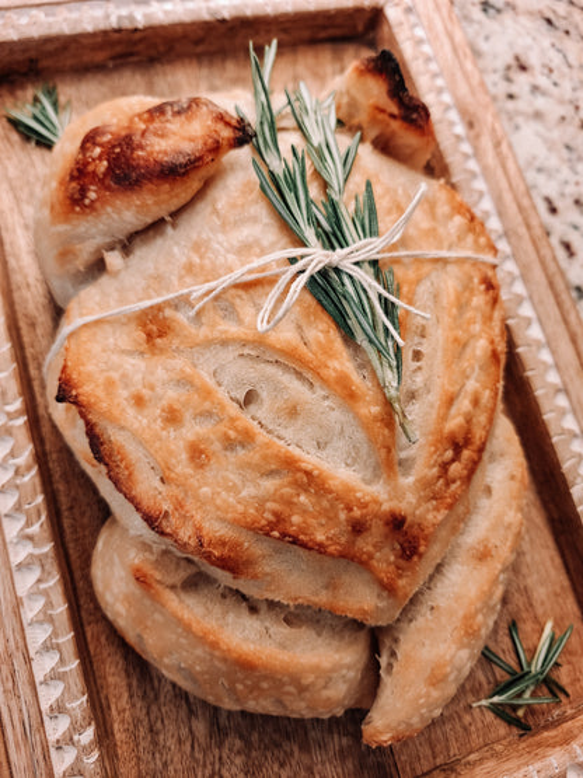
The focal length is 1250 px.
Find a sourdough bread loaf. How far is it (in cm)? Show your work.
Position in the image: (285, 421)
Endpoints: (184, 101), (380, 740)
Size in the image = sqrt((380 - 184)**2 + (740 - 101)**2) = 668 px
Actual size ~ 26.3 cm
Distance = focal length * actual size / size in the image = 1250 * 26.3 / 668 = 49.2 cm
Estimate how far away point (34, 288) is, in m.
0.563
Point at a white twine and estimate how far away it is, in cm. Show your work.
Position in the image: (289, 281)
Endpoints: (58, 335), (491, 260)
Size in the image = sqrt((491 - 58)**2 + (335 - 260)**2) = 439 px
Actual size ~ 17.1 cm
Distance = focal length * actual size / size in the image = 1250 * 17.1 / 439 = 48.7 cm
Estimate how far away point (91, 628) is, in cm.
53.0
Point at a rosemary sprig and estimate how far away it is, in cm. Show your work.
Position in the image: (330, 222)
Endpoints: (251, 45), (414, 438)
Size in the image = sqrt((414 - 251)**2 + (438 - 45)**2) = 425 px
Actual size ~ 16.9 cm
Distance = focal length * actual size / size in the image = 1250 * 16.9 / 425 = 49.7 cm
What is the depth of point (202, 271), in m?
0.489
